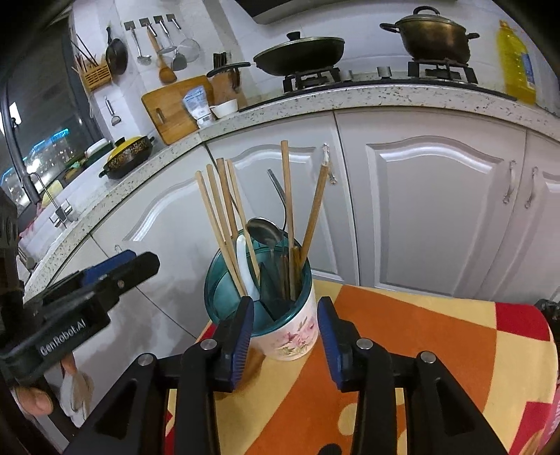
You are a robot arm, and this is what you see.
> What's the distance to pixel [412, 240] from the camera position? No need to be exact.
roughly 517 mm
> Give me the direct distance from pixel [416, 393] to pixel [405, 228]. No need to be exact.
roughly 540 mm
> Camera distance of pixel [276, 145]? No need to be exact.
roughly 524 mm
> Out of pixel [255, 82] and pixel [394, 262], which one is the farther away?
pixel [255, 82]
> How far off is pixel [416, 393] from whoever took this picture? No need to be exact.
roughly 54 mm
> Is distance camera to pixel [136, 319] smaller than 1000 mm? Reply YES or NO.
YES
